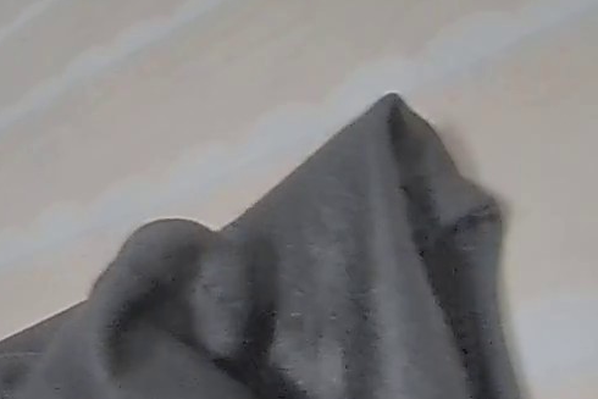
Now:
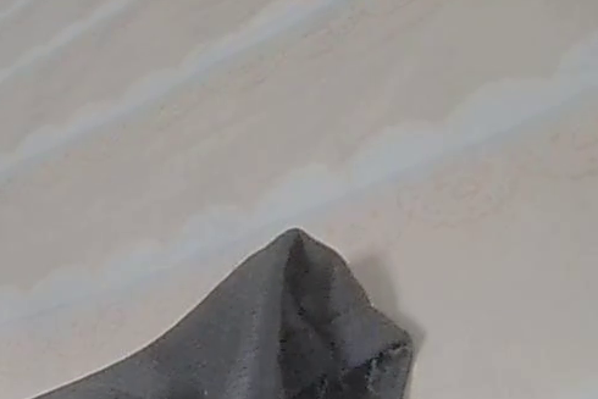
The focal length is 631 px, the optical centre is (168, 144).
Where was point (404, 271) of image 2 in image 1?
[484, 149]
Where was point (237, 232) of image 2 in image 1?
[311, 124]
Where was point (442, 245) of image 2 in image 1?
[525, 122]
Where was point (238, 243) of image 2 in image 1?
[316, 131]
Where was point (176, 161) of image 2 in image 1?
[238, 65]
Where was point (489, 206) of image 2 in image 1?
[570, 83]
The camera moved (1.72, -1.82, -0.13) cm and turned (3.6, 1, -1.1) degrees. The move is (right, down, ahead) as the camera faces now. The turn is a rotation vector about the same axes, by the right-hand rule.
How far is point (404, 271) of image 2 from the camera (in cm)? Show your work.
Same point in image 1: (484, 149)
Lens distortion: too large to triangulate
Estimated depth ≈ 13.8 cm
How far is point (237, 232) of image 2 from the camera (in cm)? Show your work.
Same point in image 1: (311, 124)
Lens distortion: small
Corrected for the turn = (311, 124) rotated by (-3.6, -1, 1.1) degrees = (299, 166)
Parallax in y = 166 - 232 = -66 px
Pixels from centre = 166 - 144 = 22 px
Depth = (focal length * move down - pixels from centre * move ahead) / parallax = (631 * (-1.82) - 22 * (-0.13)) / (-66) = (-1148.42 - (-2.86)) / (-66) = -1145.56 / (-66) = 17.4 cm
